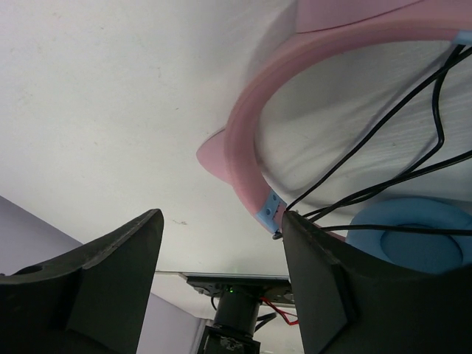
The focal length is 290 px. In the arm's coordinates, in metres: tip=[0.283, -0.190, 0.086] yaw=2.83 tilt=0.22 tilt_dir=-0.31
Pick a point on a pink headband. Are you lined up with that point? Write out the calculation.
Pink headband: at (333, 27)
Where the gripper would land: (240, 154)
Offset right in the image ≈ 0.036 m
Offset up in the image ≈ 0.079 m
Image right, in the arm's axes = (cos(yaw), sin(yaw)) = (cos(2.83), sin(2.83)) = (-0.952, 0.307)
Image up, in the arm's axes = (-sin(yaw), cos(yaw)) = (-0.307, -0.952)
Move = offset right × image right + offset up × image up = 0.036 × (-0.952, 0.307) + 0.079 × (-0.307, -0.952) = (-0.059, -0.064) m
Goal = tip + move = (0.283, -0.190) + (-0.059, -0.064) = (0.224, -0.254) m
Distance to move = √((-0.059)² + (-0.064)²) = 0.087 m
Lined up (within 0.02 m)? 0.087 ≥ 0.02, so no
